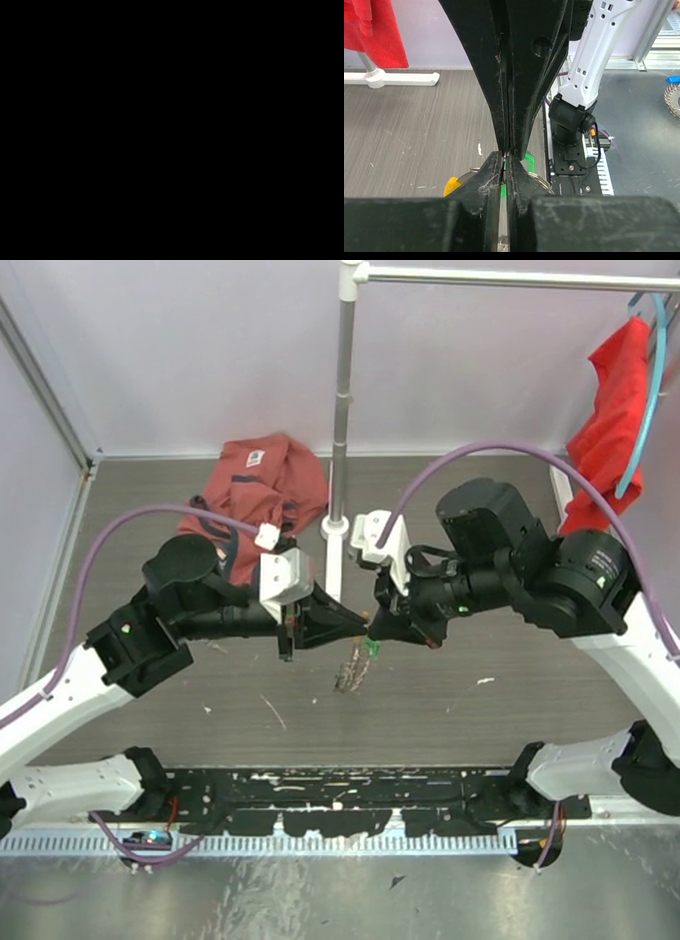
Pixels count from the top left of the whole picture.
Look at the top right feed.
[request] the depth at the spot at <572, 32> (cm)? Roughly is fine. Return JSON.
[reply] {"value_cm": 14}
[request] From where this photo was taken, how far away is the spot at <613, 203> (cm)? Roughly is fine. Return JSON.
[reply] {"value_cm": 4}
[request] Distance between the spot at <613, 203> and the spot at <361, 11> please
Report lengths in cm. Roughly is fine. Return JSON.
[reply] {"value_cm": 53}
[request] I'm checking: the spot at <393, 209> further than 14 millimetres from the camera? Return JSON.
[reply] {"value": true}
